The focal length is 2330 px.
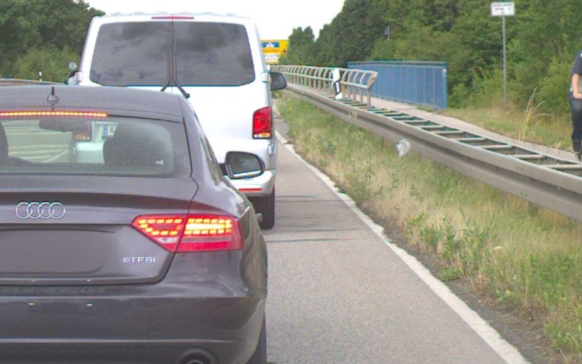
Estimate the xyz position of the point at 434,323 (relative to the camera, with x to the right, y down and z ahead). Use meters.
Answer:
(0.84, 0.82, 13.72)

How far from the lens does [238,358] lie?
893 cm

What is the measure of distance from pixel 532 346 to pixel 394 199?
11625 millimetres

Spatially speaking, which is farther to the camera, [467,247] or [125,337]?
[467,247]

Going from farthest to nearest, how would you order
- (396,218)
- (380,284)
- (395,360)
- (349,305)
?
(396,218) > (380,284) > (349,305) > (395,360)

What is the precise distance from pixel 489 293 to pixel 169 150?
19.6 feet

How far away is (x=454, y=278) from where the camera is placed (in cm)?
1649

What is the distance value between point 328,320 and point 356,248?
203 inches

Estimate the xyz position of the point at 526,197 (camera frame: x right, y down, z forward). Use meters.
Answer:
(2.16, 0.15, 21.49)

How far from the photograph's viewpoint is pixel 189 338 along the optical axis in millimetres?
8784

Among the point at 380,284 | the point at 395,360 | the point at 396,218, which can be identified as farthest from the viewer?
the point at 396,218

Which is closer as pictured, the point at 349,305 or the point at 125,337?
the point at 125,337

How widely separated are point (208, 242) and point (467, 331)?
4.66m

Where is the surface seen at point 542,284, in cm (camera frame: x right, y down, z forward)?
(149, 61, 1389)

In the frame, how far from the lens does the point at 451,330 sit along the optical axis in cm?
1334

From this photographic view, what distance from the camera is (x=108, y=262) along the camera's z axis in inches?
346

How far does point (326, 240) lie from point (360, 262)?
209cm

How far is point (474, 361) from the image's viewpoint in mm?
11996

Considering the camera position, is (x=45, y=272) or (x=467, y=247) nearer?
(x=45, y=272)

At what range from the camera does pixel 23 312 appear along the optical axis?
867 centimetres

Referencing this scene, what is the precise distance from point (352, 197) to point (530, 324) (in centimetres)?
1260

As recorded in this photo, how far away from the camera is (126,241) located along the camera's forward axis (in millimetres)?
8859

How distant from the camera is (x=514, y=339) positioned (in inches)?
510
